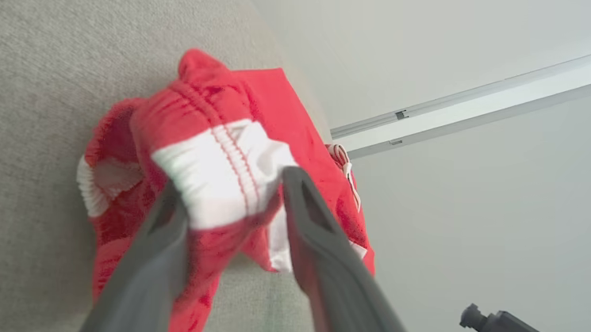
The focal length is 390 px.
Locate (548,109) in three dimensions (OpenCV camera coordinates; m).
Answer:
(0.748, -0.169, 1.222)

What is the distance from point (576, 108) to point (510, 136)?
188 mm

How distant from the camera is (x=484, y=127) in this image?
1.274 metres

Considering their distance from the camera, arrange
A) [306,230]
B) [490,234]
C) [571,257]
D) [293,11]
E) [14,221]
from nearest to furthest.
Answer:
[306,230], [14,221], [293,11], [571,257], [490,234]

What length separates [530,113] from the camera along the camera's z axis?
1.237m

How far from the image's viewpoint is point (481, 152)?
125.8 centimetres

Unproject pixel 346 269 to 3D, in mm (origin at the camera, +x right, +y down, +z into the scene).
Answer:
(10, 21, 80)

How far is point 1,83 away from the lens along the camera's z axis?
13.9cm

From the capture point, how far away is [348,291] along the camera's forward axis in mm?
76

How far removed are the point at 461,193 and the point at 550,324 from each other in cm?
40.1

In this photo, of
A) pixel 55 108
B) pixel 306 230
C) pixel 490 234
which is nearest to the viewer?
pixel 306 230

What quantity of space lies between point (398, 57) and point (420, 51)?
59mm

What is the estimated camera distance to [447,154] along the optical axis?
128.9cm

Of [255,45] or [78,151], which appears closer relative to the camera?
[78,151]

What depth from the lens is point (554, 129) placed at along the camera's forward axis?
1.205 meters

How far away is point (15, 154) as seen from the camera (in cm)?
14.2

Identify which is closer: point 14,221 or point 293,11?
point 14,221

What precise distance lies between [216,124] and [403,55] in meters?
1.081

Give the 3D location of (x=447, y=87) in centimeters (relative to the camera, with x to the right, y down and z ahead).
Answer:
(46.7, -24.5, 125.0)

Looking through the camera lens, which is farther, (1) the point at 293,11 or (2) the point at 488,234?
(2) the point at 488,234

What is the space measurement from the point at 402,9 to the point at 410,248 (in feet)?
2.329

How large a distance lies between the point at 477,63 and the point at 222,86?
1214 mm

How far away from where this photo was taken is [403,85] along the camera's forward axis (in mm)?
1216
